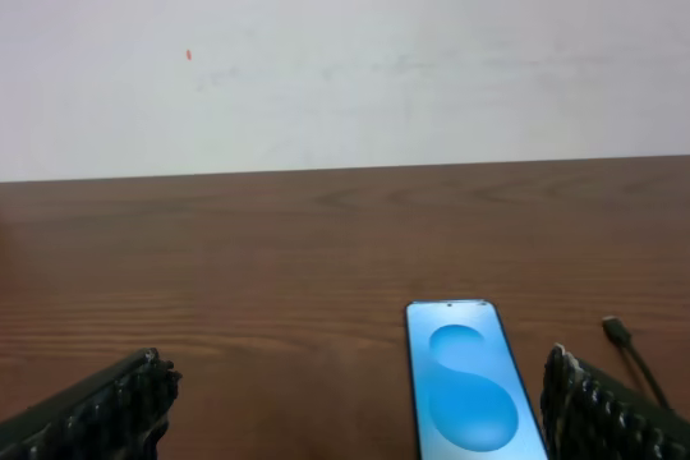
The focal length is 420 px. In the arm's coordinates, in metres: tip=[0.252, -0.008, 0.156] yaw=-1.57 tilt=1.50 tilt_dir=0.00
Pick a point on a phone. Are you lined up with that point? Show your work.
Phone: at (472, 391)
Going straight down, the gripper lands: below the picture
Offset right in the picture ≈ 0.068 m
Offset up in the picture ≈ 0.116 m
Picture right, in the arm's axes = (cos(yaw), sin(yaw)) = (cos(-1.57), sin(-1.57)) = (0.001, -1.000)
Picture up, in the arm's axes = (-sin(yaw), cos(yaw)) = (1.000, 0.001)
Move = offset right × picture right + offset up × picture up = 0.068 × (0.001, -1.000) + 0.116 × (1.000, 0.001) = (0.116, -0.068) m
New position = tip + move = (0.252, -0.008) + (0.116, -0.068) = (0.368, -0.076) m
Distance to move = √(0.116² + (-0.068)²) = 0.134 m
Lined up (within 0.02 m)? 0.134 ≥ 0.02, so no
